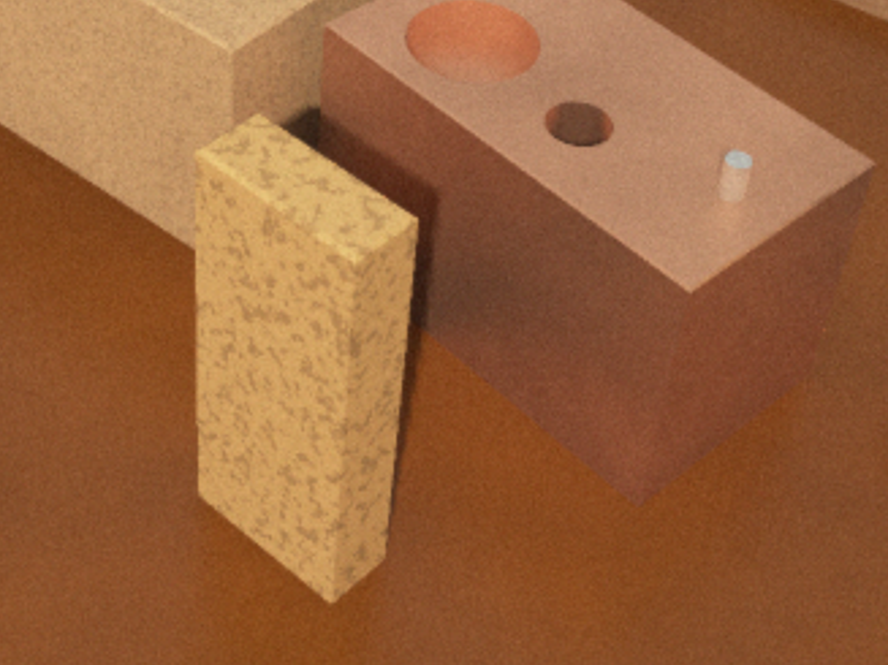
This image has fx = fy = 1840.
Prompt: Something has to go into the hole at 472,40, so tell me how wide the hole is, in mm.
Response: 26 mm

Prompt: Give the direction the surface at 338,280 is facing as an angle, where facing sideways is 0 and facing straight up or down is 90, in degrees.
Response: 0°

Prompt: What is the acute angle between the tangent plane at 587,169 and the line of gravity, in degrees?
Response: 90°

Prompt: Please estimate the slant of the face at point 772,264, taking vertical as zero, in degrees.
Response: 0°

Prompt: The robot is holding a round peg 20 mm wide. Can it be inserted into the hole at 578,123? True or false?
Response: false

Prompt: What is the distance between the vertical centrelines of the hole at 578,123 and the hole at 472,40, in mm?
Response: 30 mm

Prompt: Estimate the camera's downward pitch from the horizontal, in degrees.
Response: 46°

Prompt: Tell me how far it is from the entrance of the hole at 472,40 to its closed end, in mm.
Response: 7 mm

